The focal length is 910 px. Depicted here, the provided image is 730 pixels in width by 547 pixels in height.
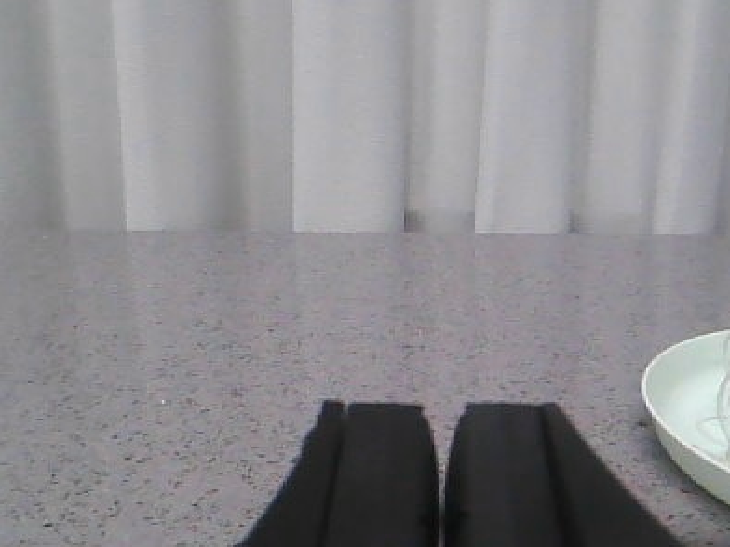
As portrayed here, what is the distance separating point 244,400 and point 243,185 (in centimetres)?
36.8

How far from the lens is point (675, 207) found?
0.707 metres

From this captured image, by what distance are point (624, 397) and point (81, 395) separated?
0.820 ft

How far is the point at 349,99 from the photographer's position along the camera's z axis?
0.709 meters

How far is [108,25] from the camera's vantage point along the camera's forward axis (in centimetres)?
72.4

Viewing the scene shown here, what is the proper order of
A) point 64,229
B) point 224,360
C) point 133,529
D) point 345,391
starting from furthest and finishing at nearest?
1. point 64,229
2. point 224,360
3. point 345,391
4. point 133,529

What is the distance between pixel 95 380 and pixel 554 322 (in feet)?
0.803

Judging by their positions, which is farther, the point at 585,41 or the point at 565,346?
the point at 585,41

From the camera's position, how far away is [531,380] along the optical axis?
0.437 meters

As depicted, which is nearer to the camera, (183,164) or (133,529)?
(133,529)

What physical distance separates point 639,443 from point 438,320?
0.174 m

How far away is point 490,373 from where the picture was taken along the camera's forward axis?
0.446 meters

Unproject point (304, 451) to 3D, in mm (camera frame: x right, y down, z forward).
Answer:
(-7, 19, 101)

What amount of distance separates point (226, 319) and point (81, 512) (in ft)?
0.688

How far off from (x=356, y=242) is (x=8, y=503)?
0.395m

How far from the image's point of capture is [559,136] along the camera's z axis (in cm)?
70.9

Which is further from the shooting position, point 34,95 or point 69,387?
point 34,95

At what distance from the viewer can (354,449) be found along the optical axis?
0.102 metres

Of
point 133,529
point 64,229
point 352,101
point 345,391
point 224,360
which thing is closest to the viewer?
point 133,529

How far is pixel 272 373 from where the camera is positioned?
0.453 meters

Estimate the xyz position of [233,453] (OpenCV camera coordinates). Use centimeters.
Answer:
(-5.2, 7.2, 37.5)

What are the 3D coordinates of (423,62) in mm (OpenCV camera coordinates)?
(47, -169, 724)

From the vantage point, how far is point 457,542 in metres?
0.092
